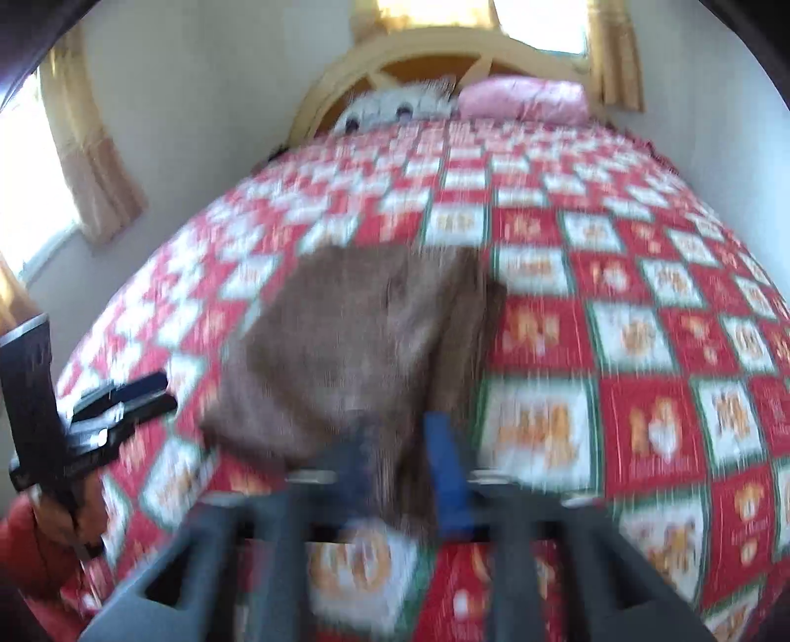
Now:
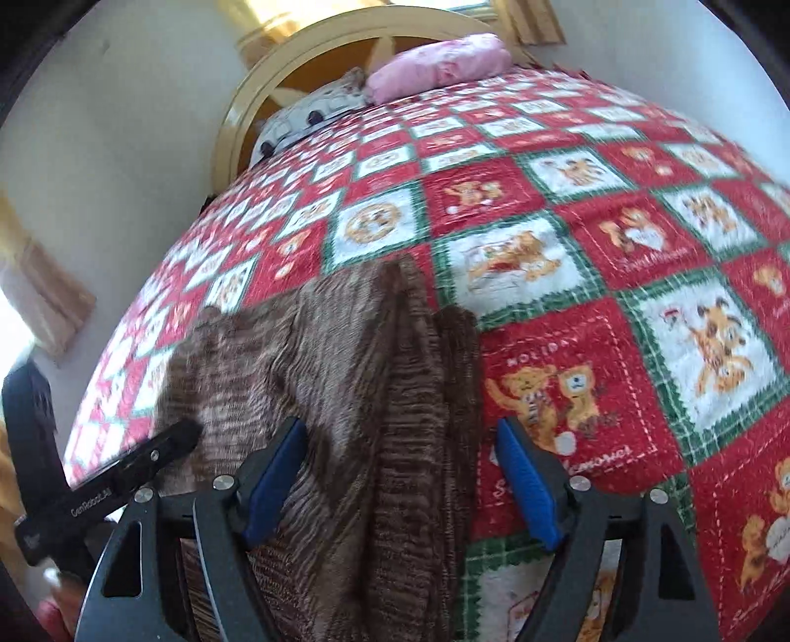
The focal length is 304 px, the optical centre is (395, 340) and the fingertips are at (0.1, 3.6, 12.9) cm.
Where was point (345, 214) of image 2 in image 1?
[435, 211]
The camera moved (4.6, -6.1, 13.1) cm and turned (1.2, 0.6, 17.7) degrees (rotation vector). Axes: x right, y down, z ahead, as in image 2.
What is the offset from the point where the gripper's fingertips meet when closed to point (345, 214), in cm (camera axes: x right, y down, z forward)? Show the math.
Same point in image 1: (435, 211)
Lens distortion: too large to triangulate
Depth ≈ 28.6 cm
Right of the camera ≈ -5.1 cm
Down from the camera ≈ -12.7 cm
Offset = (right, down, depth) - fingertips = (-5.1, -12.7, 28.6) - (0.1, 3.6, 12.9) = (-5.2, -16.3, 15.7) cm
Between the fingers? no
